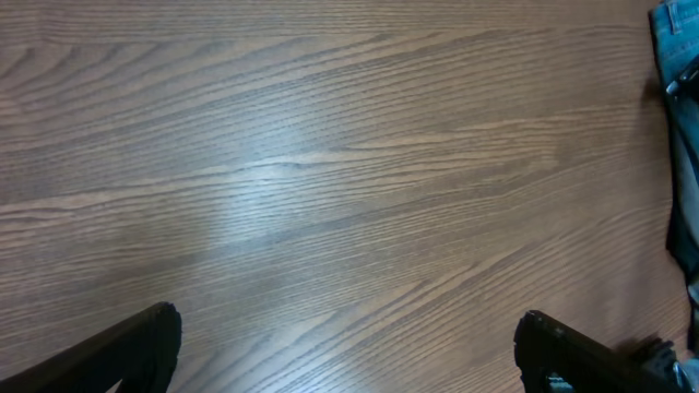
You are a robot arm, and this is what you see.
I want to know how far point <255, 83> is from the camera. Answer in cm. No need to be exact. In this image, the depth of point <255, 83> is roughly 35 cm.
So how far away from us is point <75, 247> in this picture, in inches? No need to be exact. In camera coordinates, point <75, 247> has a depth of 11 in.
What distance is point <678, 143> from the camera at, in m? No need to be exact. The distance from the camera to point <678, 143> is 0.58 m.
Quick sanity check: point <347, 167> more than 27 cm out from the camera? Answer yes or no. yes
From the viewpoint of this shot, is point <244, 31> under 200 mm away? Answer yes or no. no
